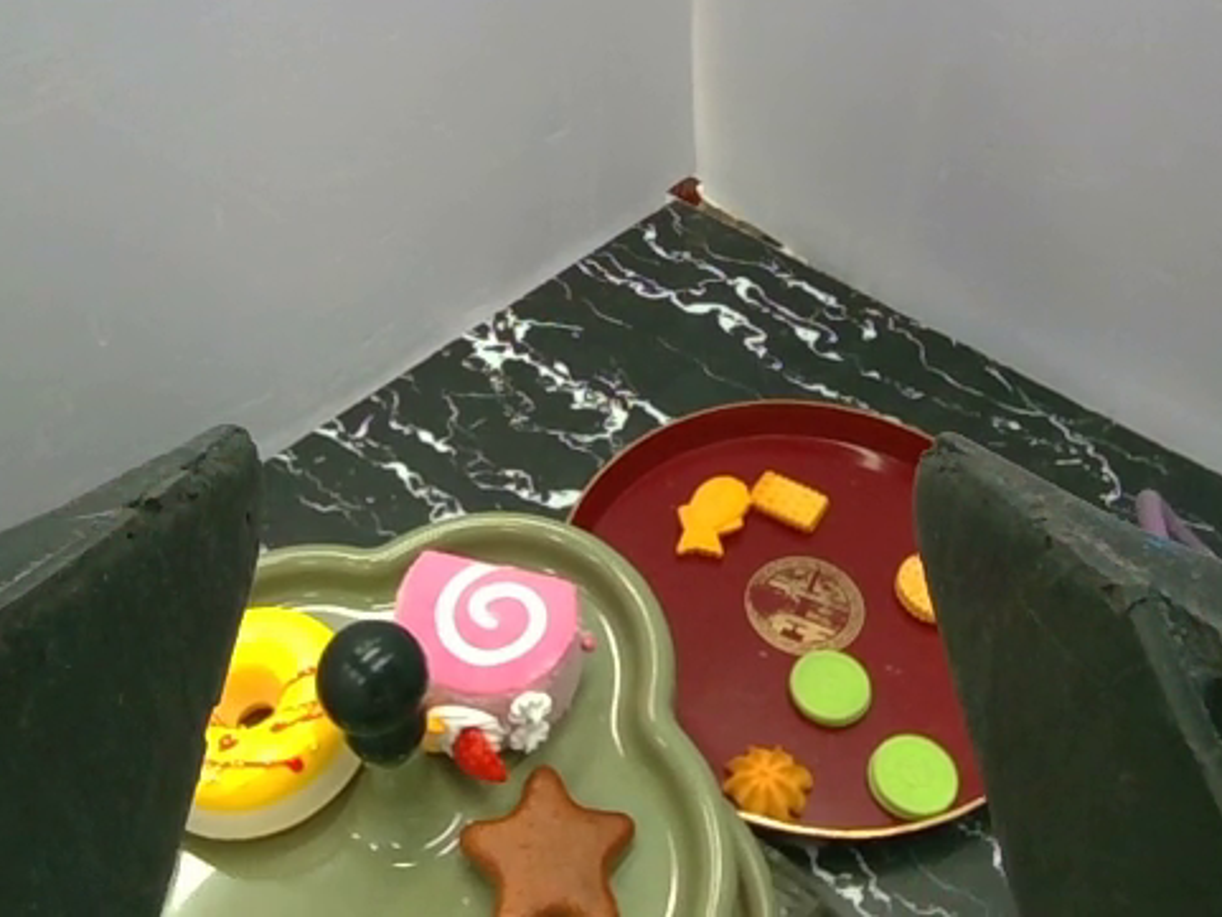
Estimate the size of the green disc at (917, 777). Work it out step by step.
Physical span ~ 4.5 cm
Opposite edges: (870, 777), (956, 777)
Apparent span = 956 - 870 = 86 px
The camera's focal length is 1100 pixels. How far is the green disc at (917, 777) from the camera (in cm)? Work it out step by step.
Depth = focal length * physical span / apparent span = 1100 * 4.5 / 86 = 57.6 cm
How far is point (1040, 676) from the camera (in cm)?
10.9
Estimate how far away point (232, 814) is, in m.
0.304
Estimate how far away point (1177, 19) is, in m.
0.645
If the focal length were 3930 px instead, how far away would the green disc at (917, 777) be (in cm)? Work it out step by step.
Depth = focal length * physical span / apparent span = 3930 * 4.5 / 86 = 205.6 cm
